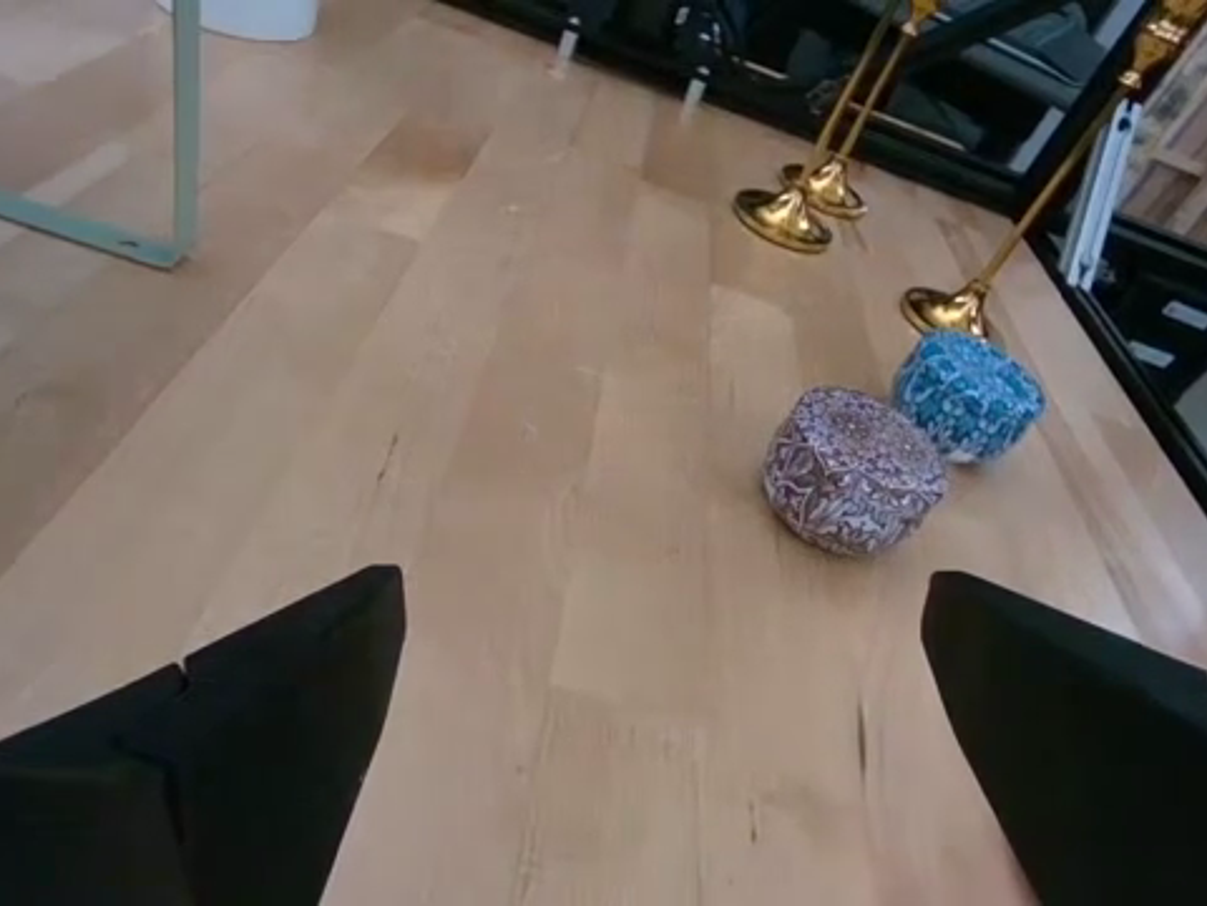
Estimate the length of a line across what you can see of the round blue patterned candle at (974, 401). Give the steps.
Real size ≈ 6.2 cm
Opposite edges: (918, 345), (1014, 441)
Size in the image = √((1014 − 918)² + (441 − 345)²) = 136 px
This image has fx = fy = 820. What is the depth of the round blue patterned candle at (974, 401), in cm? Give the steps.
Distance from the camera = focal length × real size / size in the image = 820 × 6.2 / 136 = 37.4 cm
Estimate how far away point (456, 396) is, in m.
0.308
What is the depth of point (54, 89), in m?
0.376
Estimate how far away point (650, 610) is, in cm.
26.3
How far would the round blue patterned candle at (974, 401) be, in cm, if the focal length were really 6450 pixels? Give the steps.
Distance from the camera = focal length × real size / size in the image = 6450 × 6.2 / 136 = 294.0 cm
